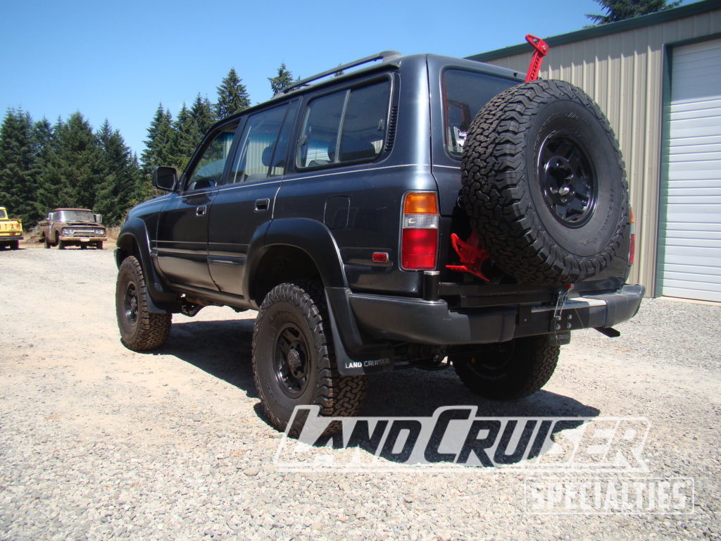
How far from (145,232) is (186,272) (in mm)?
987

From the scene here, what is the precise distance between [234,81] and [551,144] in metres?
61.1

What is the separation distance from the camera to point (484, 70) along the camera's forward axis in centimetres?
328

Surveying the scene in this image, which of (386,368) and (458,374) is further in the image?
(458,374)

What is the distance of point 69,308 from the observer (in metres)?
8.29

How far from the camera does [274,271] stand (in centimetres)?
376

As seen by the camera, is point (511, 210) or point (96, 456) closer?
point (511, 210)

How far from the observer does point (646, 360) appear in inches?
219

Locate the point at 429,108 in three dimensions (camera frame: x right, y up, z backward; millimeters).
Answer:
(356, 830, -2844)

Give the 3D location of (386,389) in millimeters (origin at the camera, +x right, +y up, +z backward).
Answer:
(208, -940, -4363)

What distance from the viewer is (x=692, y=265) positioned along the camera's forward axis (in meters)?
8.99

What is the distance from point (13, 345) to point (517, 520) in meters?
5.41

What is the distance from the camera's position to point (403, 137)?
2836mm

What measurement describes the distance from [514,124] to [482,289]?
0.79 m

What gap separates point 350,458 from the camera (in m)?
3.09

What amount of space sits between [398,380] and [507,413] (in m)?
1.05

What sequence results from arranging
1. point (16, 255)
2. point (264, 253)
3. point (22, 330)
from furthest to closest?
point (16, 255) → point (22, 330) → point (264, 253)

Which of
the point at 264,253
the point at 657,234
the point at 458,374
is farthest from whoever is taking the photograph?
the point at 657,234

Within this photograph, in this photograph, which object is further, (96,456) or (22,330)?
(22,330)

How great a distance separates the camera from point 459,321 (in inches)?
102

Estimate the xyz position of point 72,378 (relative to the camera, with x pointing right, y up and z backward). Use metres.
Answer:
(-2.38, -0.89, -4.57)

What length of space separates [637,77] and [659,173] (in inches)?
65.8

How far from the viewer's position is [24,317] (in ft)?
24.5
